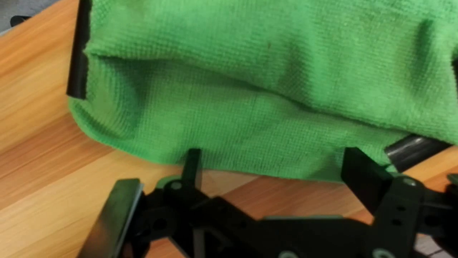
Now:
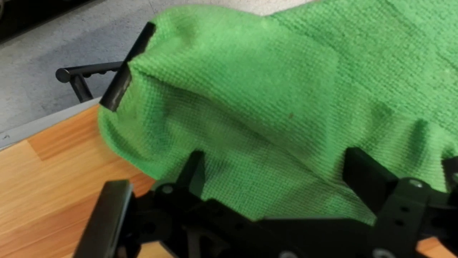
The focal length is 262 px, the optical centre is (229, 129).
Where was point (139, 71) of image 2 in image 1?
moved
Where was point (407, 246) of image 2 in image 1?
on the gripper
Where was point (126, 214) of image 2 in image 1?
on the gripper
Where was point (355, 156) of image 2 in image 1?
on the gripper
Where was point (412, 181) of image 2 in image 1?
on the gripper
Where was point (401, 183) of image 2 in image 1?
on the gripper
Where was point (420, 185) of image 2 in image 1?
on the gripper
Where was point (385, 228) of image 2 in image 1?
on the gripper
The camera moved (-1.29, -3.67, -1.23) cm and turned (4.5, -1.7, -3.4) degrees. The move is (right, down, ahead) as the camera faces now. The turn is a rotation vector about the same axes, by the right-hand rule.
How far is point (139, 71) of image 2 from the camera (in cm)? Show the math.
Same point in image 1: it moved, so can't triangulate
Depth by eye: about 12.8 cm
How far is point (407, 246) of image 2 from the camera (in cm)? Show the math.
Same point in image 1: it moves with the camera, so can't triangulate
Depth by eye: about 7.3 cm
